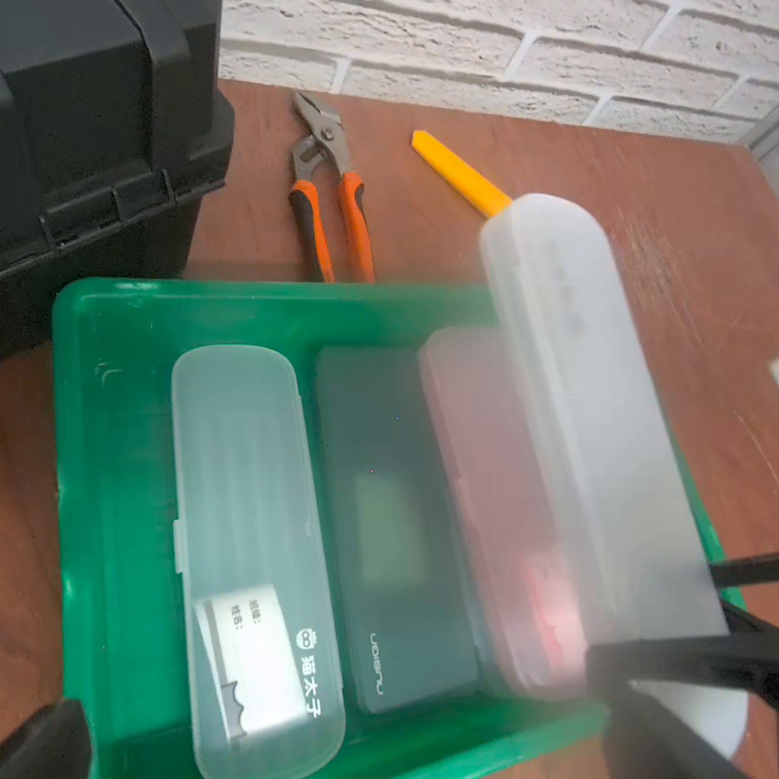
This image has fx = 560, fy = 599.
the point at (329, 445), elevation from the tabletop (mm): 24
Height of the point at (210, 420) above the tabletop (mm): 18
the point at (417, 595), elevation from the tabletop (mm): 25
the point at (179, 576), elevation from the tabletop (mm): 0
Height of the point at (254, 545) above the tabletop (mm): 17
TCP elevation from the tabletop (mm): 220
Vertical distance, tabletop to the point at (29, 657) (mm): 0
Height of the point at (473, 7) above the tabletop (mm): 76
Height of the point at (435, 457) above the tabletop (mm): 24
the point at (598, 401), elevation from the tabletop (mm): 164
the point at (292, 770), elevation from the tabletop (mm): 21
